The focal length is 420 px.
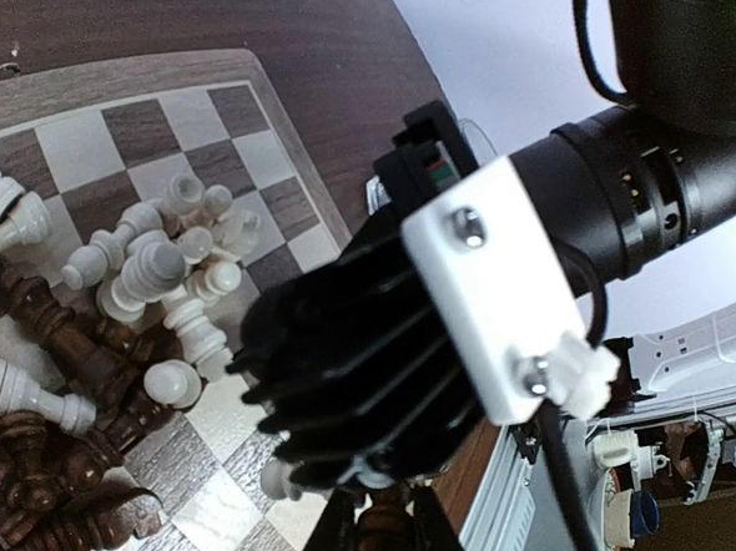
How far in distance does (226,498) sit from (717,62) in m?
0.21

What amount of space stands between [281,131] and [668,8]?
199 mm

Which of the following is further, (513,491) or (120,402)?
(513,491)

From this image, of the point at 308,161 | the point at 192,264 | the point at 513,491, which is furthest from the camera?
the point at 513,491

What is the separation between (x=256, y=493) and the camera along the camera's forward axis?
0.496 ft

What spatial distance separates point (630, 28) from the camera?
7.8 centimetres

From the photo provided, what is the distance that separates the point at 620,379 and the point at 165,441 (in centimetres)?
43.5

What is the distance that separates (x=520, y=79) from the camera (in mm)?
530

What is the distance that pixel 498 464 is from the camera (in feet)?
1.23

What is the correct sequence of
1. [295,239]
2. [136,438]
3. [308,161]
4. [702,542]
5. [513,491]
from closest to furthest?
[136,438] → [295,239] → [308,161] → [513,491] → [702,542]

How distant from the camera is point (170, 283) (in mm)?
105

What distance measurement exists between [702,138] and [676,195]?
22mm

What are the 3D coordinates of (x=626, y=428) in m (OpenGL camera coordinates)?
(0.491, -0.288, -0.658)

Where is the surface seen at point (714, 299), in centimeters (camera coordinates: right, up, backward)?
(55.9, -3.5, -52.0)

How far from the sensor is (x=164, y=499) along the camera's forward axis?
0.12 metres

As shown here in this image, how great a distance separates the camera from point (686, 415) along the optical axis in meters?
0.58

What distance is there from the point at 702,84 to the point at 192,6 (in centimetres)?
28.1

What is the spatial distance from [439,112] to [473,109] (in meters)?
0.52

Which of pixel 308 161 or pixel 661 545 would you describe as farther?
pixel 661 545

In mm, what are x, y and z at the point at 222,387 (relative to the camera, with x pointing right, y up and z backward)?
(-58, -44, -156)

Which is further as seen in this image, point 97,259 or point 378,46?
point 378,46

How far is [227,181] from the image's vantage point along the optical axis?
0.19 m

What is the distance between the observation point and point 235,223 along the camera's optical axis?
144 mm
